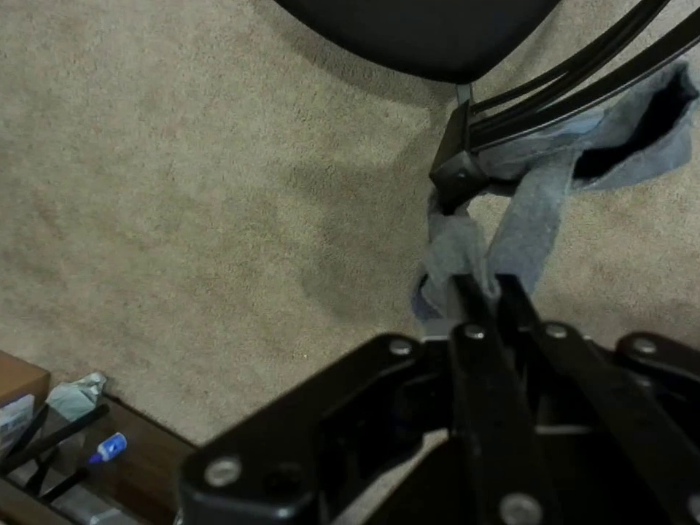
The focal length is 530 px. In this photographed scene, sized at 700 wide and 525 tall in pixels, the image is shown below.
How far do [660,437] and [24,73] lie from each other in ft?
5.692

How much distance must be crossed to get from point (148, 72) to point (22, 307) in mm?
806

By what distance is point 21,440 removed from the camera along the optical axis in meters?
1.585

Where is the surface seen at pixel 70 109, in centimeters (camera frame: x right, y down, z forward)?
(-72.0, -39.7, 144.7)

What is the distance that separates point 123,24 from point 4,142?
1.657ft

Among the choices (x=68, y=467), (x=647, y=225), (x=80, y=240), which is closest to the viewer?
(x=647, y=225)

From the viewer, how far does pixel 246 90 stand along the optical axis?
50.31 inches

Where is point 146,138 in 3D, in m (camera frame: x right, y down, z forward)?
(-0.507, -0.313, 1.390)

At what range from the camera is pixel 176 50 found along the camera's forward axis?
131.5 centimetres

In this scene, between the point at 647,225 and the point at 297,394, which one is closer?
the point at 297,394

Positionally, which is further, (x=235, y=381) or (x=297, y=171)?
(x=235, y=381)

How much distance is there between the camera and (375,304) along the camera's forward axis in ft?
4.188

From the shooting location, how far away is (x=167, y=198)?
4.615 ft

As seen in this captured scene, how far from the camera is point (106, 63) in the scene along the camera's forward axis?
4.544 feet

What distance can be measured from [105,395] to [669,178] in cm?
155.1

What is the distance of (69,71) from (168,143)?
32.5cm

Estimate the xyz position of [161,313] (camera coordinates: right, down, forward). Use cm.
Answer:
(-50.4, 13.9, 148.4)

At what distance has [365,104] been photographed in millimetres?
1189

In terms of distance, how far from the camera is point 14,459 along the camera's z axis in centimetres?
134.4

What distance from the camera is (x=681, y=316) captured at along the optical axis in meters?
1.054

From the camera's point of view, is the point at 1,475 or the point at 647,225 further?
the point at 1,475

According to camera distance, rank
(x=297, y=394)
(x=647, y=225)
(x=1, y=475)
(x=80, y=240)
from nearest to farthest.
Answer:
(x=297, y=394), (x=647, y=225), (x=1, y=475), (x=80, y=240)

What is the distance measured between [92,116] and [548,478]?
1.573 m
